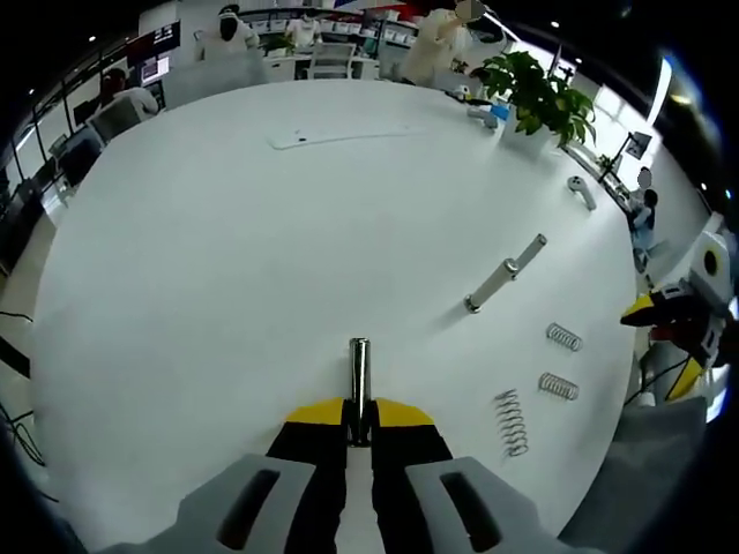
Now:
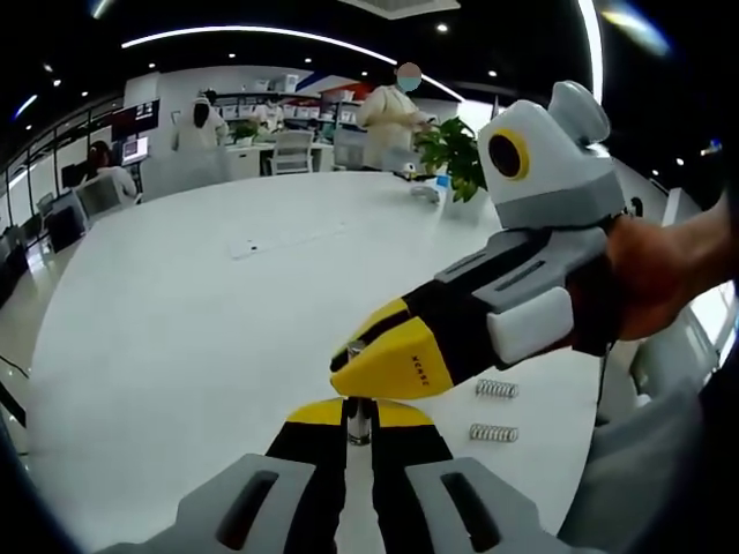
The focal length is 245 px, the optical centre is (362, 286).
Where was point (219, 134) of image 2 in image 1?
[250, 45]
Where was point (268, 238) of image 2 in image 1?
[316, 132]
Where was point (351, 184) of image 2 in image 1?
[400, 93]
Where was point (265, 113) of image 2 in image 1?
[300, 27]
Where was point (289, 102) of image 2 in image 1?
[327, 17]
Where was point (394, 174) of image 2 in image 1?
[445, 94]
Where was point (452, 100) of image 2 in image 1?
[508, 39]
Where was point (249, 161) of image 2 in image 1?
[283, 70]
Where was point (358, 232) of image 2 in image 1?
[417, 139]
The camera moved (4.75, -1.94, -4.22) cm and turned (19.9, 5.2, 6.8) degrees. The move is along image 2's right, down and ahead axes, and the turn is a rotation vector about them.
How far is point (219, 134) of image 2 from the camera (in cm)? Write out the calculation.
In image 1: (250, 45)
Lens distortion: too large to triangulate
Depth by eye ≈ 170.9 cm
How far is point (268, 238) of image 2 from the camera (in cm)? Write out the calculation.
In image 1: (316, 132)
Lens distortion: too large to triangulate
Depth by eye ≈ 43.9 cm
